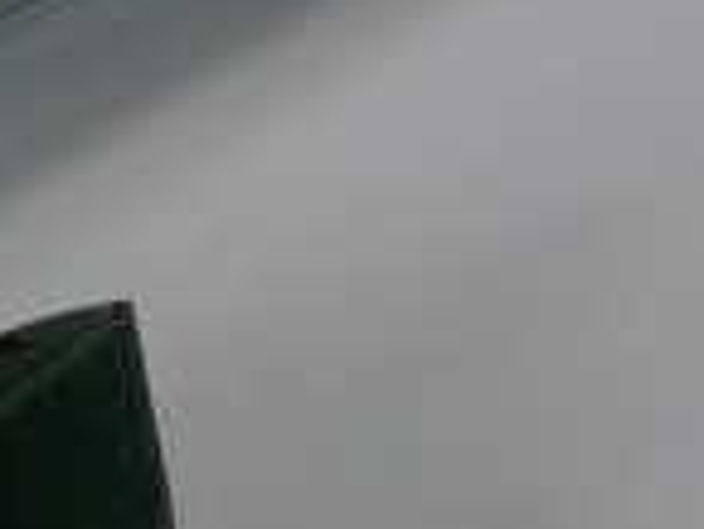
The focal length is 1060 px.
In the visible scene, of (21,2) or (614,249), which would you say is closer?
(614,249)

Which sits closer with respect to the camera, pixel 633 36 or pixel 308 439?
pixel 308 439

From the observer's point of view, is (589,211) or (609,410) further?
(589,211)

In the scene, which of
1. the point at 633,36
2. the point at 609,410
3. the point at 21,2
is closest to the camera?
the point at 609,410

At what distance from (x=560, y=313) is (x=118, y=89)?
0.09 m

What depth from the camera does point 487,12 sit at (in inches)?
8.01

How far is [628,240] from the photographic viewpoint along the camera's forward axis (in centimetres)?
16.2

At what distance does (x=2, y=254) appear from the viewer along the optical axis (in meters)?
0.18

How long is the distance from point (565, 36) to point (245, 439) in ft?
0.32

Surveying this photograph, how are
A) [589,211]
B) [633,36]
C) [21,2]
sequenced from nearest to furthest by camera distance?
[589,211]
[633,36]
[21,2]

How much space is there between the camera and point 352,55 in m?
0.20

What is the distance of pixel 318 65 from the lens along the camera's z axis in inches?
7.90

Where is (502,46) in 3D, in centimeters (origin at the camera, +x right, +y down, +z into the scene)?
(2.8, -4.0, 19.6)

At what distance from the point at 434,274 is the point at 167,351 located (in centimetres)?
4.1

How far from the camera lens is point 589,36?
194 millimetres

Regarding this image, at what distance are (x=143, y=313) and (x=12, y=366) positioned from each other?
8.4 cm

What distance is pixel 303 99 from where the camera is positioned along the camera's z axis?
196 mm

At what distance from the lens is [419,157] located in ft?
0.60

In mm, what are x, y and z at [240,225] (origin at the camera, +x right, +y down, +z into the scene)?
(-17, -6, 179)

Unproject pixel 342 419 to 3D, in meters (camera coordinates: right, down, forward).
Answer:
(-0.001, 0.022, 0.151)

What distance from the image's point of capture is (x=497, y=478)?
5.51 inches

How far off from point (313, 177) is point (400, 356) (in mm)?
41

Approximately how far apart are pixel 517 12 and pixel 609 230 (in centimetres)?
5.7
